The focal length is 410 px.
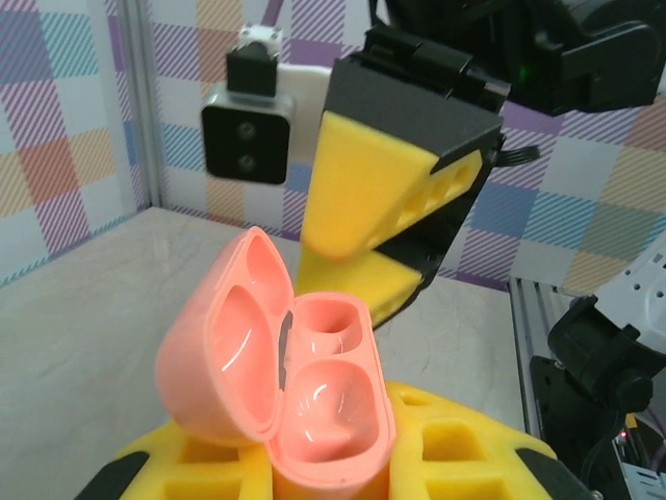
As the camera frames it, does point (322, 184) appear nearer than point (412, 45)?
Yes

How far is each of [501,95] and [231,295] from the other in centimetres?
12.8

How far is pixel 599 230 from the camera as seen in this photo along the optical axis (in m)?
0.652

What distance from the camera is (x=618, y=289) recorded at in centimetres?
37.1

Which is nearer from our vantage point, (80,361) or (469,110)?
(469,110)

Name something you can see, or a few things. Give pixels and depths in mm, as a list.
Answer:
- glossy coral-pink charging case (312,416): 72 mm

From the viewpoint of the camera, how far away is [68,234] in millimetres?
703

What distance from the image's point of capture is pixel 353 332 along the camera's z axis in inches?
3.77

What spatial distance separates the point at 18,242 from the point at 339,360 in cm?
71.8

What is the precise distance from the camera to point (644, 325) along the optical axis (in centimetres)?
34.5

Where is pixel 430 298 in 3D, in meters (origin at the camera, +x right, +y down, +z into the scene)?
(0.164, 0.075, 0.649)

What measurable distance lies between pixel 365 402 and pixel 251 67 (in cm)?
15.4

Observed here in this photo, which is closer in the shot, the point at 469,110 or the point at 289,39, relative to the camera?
the point at 469,110

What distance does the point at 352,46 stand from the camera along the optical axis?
647 millimetres

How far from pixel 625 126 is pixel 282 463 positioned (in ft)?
2.330

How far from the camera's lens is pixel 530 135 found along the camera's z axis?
623 mm

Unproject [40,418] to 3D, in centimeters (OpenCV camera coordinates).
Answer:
(-28.7, 16.6, 40.4)

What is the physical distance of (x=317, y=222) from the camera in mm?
112
